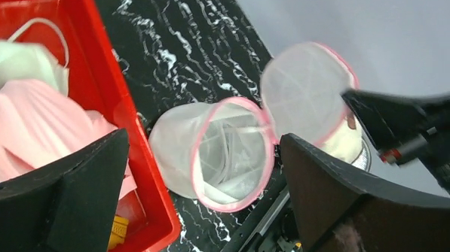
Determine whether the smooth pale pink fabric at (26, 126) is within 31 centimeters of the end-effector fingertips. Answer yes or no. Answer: Yes.
